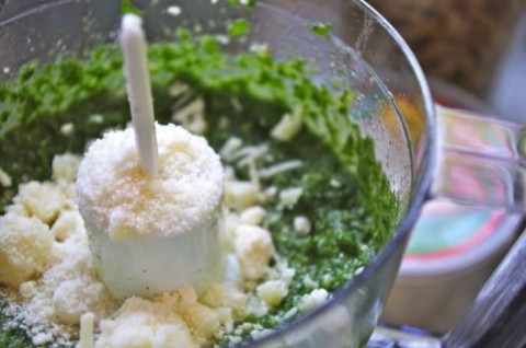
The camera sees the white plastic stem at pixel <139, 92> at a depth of 41 cm.
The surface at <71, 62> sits 52 cm from the camera.
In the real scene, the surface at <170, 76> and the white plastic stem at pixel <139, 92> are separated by 13 cm, point to point.
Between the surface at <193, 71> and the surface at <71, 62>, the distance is 5 cm.
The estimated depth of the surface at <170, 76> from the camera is 54 cm.
